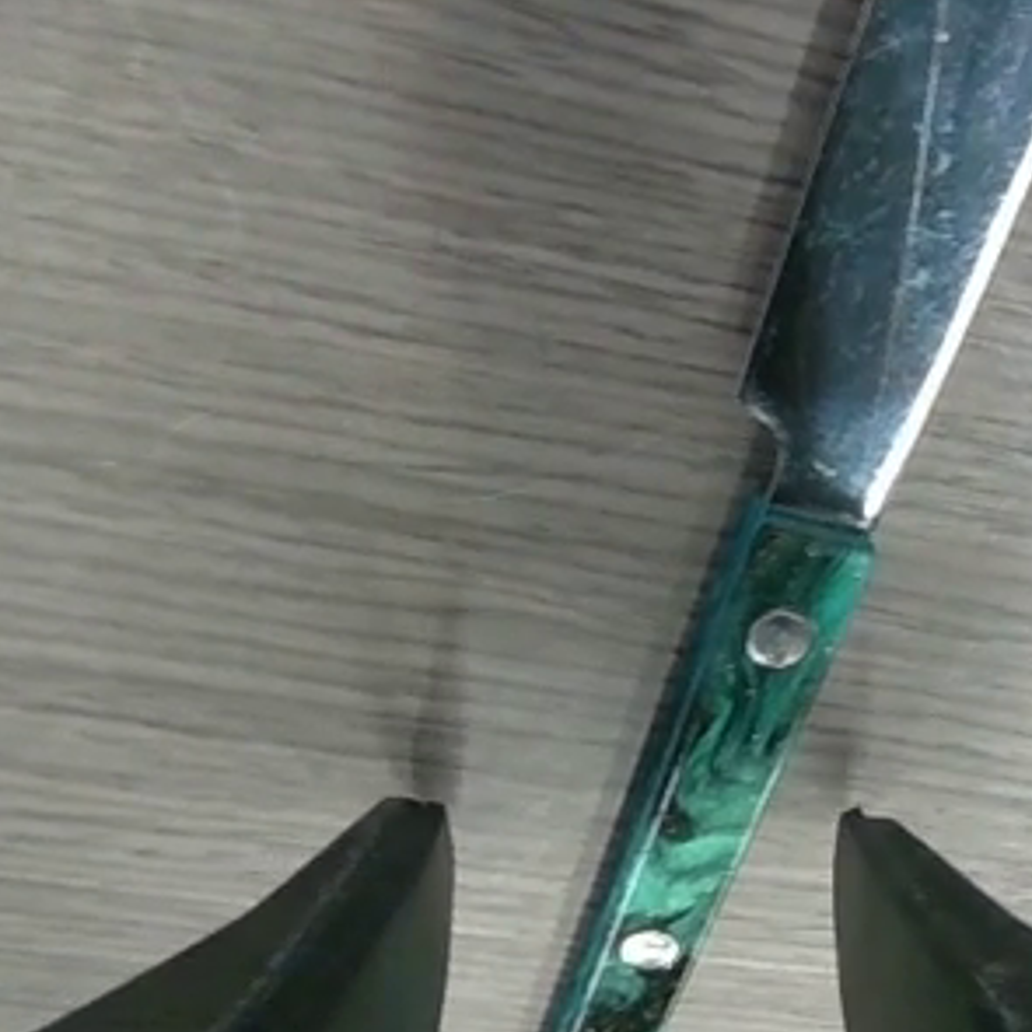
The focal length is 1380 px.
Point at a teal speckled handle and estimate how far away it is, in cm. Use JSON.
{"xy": [778, 606], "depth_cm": 13.5}
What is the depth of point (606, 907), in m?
0.161
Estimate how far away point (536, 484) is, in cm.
13.1
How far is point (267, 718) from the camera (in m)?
0.148
